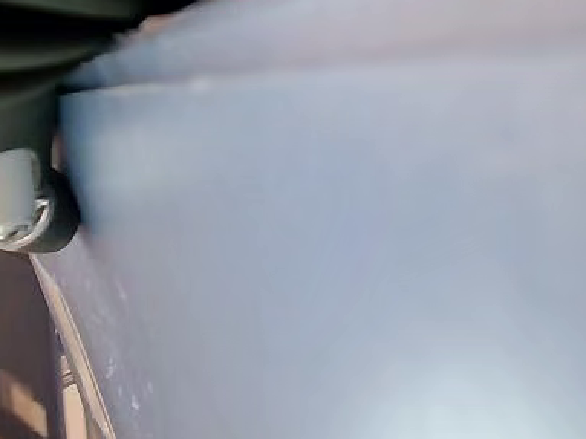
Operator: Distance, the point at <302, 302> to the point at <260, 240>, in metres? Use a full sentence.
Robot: The real-world distance between the point at <302, 302> and the point at <260, 240> is approximately 0.013m.
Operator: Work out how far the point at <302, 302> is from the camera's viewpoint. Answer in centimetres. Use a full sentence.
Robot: From the viewpoint of this photo, the point at <302, 302> is 8.2cm away.
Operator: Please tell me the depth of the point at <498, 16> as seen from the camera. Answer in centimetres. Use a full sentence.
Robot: The point at <498, 16> sits 4.2cm from the camera.
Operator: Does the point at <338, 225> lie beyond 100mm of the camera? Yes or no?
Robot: no
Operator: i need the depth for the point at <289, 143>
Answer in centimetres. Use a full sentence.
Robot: The distance between the lens and the point at <289, 143> is 6.1cm.
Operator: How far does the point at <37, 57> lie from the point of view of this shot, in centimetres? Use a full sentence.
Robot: From where the picture was taken, the point at <37, 57> is about 6.9cm away.
